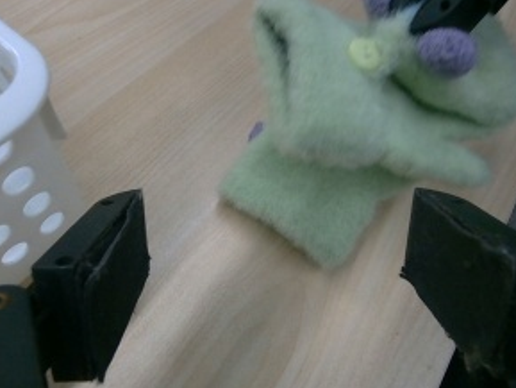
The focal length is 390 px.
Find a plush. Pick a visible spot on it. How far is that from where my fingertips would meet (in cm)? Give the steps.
Where the fingertips would meet: pixel (281, 210), depth ≈ 11.4 cm
Plush: pixel (372, 118), depth ≈ 12.0 cm
Forward = object depth - fingertip depth = 12.0 - 11.4 = 0.6 cm
Right of the fingertips ≈ 2.9 cm
Down from the fingertips ≈ -2.8 cm
Total distance = √(forward² + right² + down²) = √(0.6² + 2.9² + (-2.8)²) = 4.1 cm
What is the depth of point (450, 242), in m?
0.080
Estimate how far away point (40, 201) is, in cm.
12.4
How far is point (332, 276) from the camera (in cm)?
16.0
